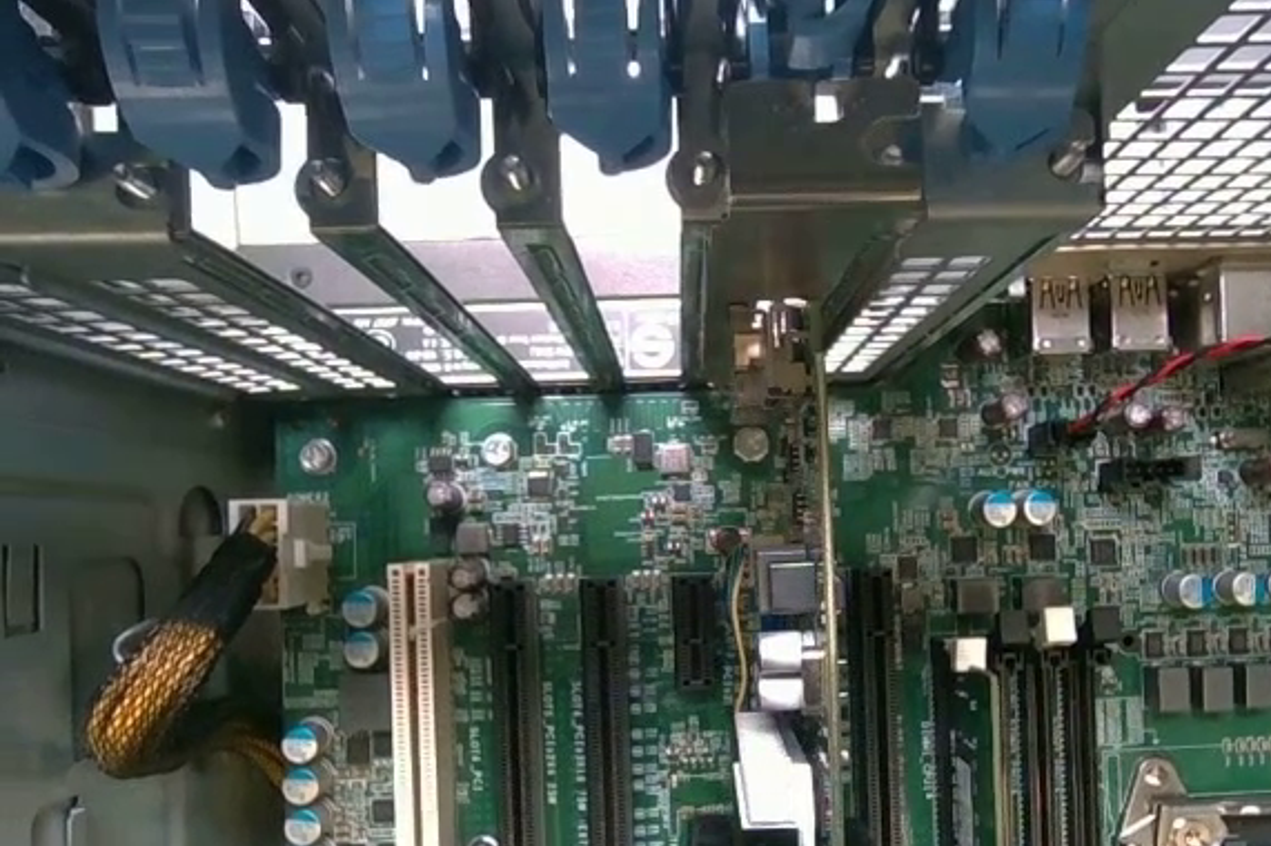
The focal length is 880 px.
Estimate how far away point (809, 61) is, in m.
0.091
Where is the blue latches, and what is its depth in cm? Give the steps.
Pixel: (613, 63)
Opposite edges: (546, 75), (664, 66)
Span in the image = √((664 - 546)² + (75 - 66)²) = 118 px
Physical span ≈ 1.1 cm
Depth = focal length × physical span / span in the image = 880 × 1.1 / 118 = 8.2 cm
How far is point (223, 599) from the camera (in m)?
0.143
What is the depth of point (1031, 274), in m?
0.189
